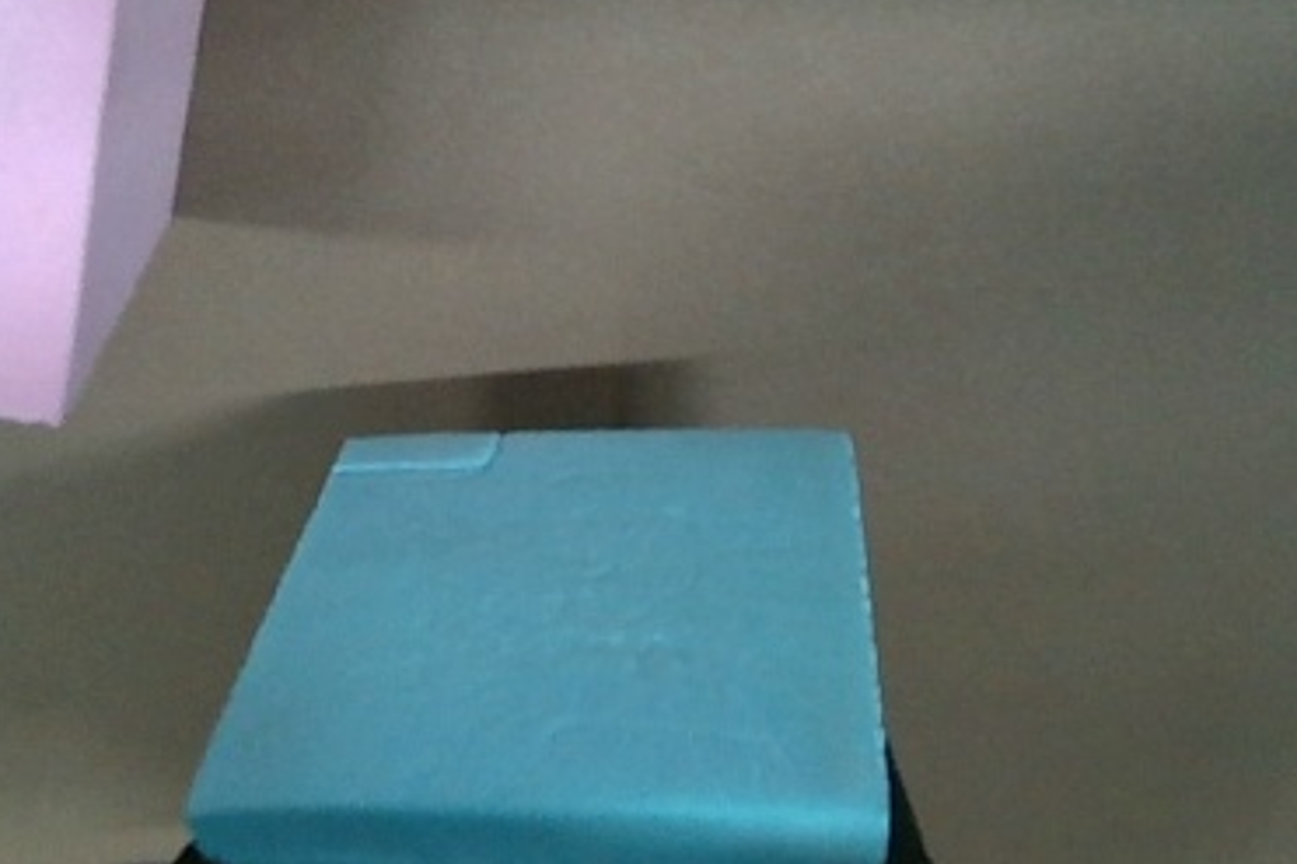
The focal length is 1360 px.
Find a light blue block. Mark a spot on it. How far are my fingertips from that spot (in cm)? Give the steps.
Where the fingertips would meet: pixel (579, 838), depth ≈ 16.4 cm
Light blue block: pixel (540, 792), depth ≈ 11.5 cm
Forward = object depth − fingertip depth = 11.5 − 16.4 = -4.9 cm
Right of the fingertips ≈ 0.0 cm
Down from the fingertips ≈ -2.2 cm
Total distance = √(forward² + right² + down²) = √((-4.9)² + 0.0² + (-2.2)²) = 5.4 cm
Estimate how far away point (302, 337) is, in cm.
18.0
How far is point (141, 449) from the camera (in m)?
0.183
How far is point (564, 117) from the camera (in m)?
0.174
